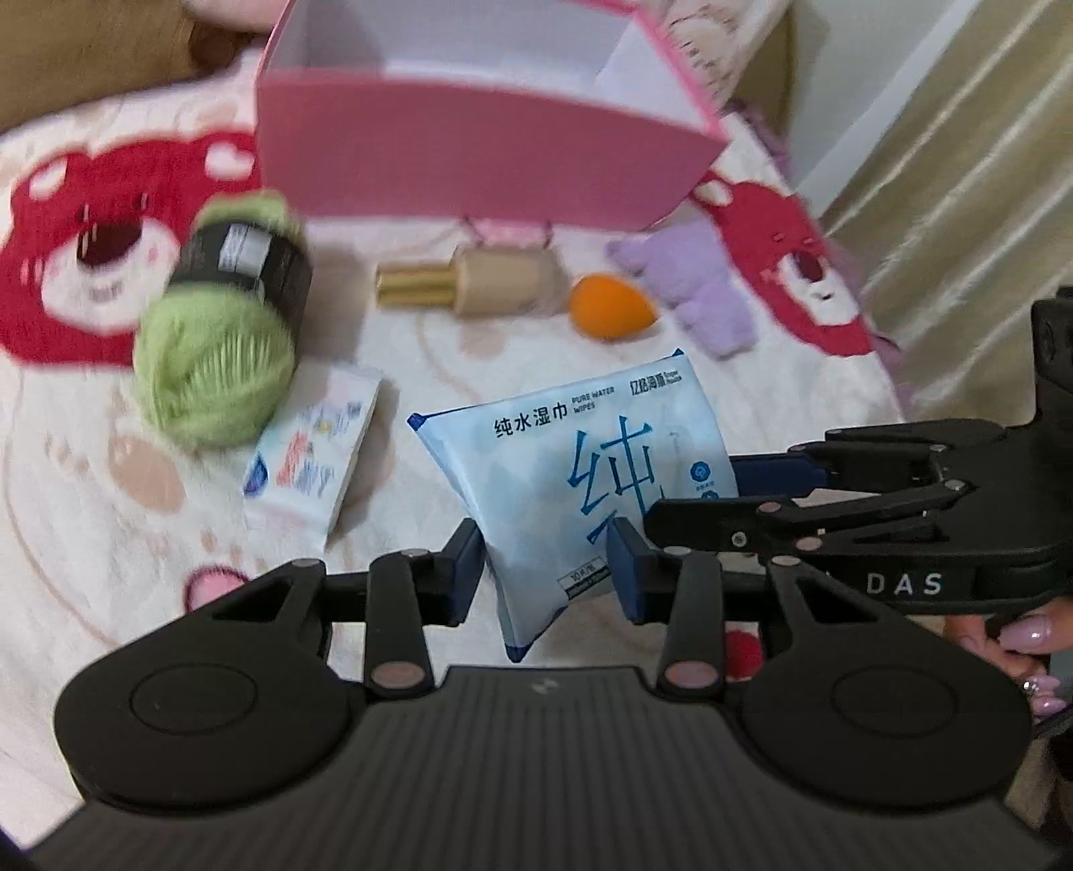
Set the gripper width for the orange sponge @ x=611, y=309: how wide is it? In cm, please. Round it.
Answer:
About 5 cm, judging by the image.
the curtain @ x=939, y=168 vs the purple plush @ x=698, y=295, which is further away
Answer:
The curtain is the farther one.
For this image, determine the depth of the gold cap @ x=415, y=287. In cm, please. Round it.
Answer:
About 27 cm from the camera.
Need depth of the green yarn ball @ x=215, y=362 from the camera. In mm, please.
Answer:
Approximately 168 mm.
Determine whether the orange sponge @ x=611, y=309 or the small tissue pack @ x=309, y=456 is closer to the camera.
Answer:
The small tissue pack, I think.
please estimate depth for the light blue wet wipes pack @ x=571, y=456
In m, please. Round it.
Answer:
Somewhere near 0.16 m.
